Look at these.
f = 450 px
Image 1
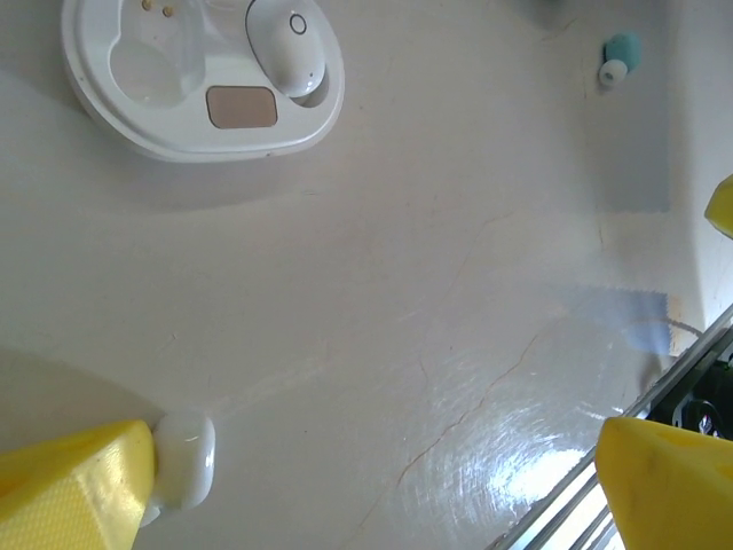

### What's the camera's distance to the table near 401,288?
The table near 401,288 has a depth from the camera of 15.3 centimetres.

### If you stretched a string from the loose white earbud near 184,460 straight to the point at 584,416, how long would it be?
Taking depth into account, the loose white earbud near 184,460 and the point at 584,416 are 22.2 centimetres apart.

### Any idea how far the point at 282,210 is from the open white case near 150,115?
The actual distance between the point at 282,210 and the open white case near 150,115 is close to 4.4 centimetres.

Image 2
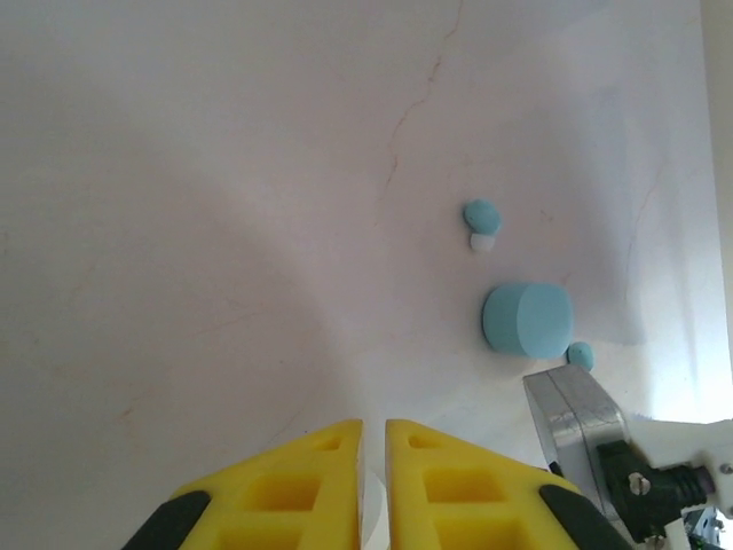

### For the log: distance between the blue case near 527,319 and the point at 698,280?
A straight line from the blue case near 527,319 to the point at 698,280 would be 40.2 centimetres long.

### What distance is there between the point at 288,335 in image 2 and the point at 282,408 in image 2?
The point at 288,335 in image 2 and the point at 282,408 in image 2 are 2.7 centimetres apart.

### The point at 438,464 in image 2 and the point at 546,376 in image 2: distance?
Taking depth into account, the point at 438,464 in image 2 and the point at 546,376 in image 2 are 11.4 centimetres apart.

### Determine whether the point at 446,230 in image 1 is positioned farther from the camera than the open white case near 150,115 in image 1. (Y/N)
Y.

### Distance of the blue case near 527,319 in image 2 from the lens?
Measured from the camera, the blue case near 527,319 in image 2 is 22.8 centimetres away.

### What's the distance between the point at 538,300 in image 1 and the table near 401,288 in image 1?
The straight-line distance between the point at 538,300 in image 1 and the table near 401,288 in image 1 is 9.0 centimetres.

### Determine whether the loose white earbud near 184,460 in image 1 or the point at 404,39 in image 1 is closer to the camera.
Comparing the loose white earbud near 184,460 in image 1 with the point at 404,39 in image 1, the nearer to the camera is the loose white earbud near 184,460 in image 1.

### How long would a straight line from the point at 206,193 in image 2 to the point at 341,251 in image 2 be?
The distance of the point at 206,193 in image 2 from the point at 341,251 in image 2 is about 5.8 centimetres.

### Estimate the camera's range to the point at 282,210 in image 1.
The z-distance from the camera to the point at 282,210 in image 1 is 12.3 centimetres.

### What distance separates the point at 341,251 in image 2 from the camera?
Seen from the camera, the point at 341,251 in image 2 lies at a depth of 18.4 centimetres.

